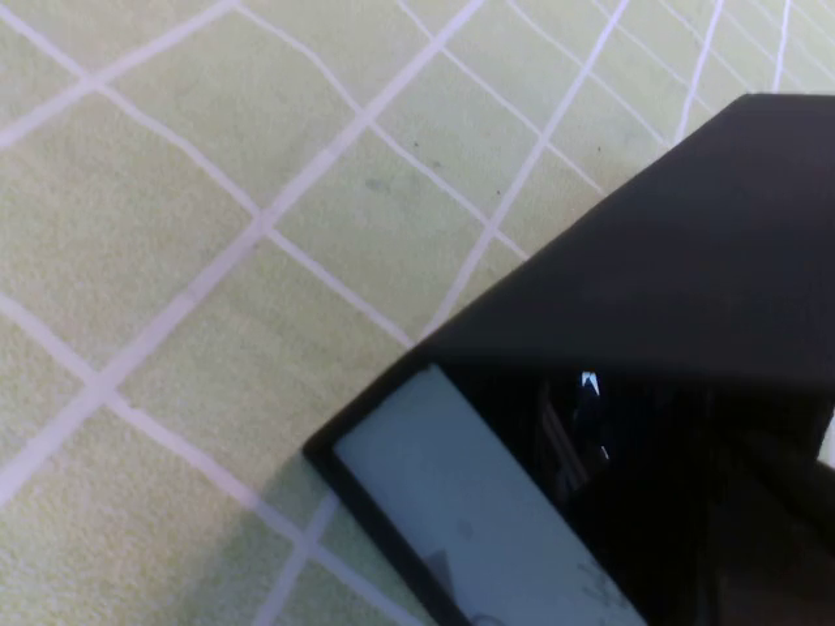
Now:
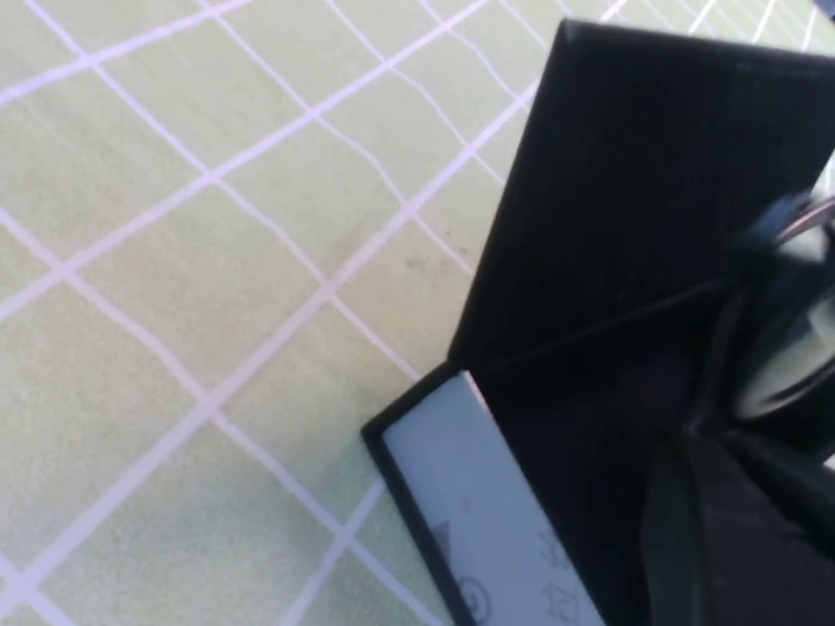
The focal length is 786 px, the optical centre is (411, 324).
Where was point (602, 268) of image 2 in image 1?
moved
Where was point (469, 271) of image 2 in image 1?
[446, 189]
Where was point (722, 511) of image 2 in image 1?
on the gripper
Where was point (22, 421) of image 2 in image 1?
out of view
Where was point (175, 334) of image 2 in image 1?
[45, 293]
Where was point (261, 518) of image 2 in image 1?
[186, 533]
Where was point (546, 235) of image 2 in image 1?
moved
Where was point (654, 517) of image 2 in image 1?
on the gripper
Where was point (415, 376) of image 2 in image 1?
[387, 324]
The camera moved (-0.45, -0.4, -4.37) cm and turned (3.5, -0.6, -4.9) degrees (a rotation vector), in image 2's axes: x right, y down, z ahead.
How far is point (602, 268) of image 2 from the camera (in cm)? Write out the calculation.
Match in image 1: it moved, so can't triangulate
Estimated depth ≈ 18.5 cm
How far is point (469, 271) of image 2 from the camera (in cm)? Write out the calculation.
Match in image 1: (446, 189)
Lens distortion: small
Corrected for the turn = (446, 189) rotated by (-3.5, 0.6, 4.9) degrees = (463, 242)
Disparity in y = 242 - 271 = -29 px
Pixels from centre = 242 - 324 = -82 px
Depth = (focal length × move down - pixels from centre × move ahead) / disparity = (786 × (-0.4) - (-82) × (-4.37)) / (-29) = (-314.4 - 358.34) / (-29) = -672.74 / (-29) = 23.2 cm
